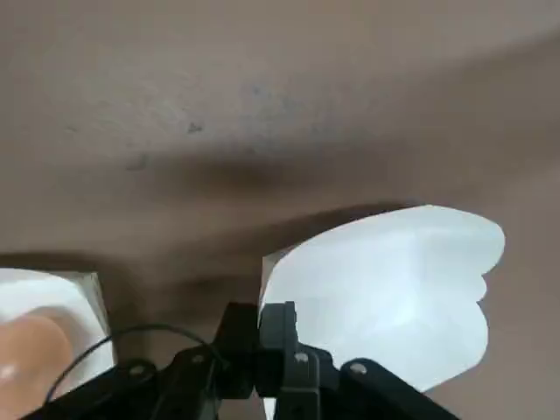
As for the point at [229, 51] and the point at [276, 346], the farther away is the point at [229, 51].
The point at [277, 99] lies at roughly 19.4 cm from the camera.
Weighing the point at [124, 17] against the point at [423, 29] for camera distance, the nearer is the point at [124, 17].
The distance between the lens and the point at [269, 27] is 18.5 cm.
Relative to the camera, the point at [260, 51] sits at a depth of 18.6 cm.
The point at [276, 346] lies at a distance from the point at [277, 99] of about 13.7 cm.
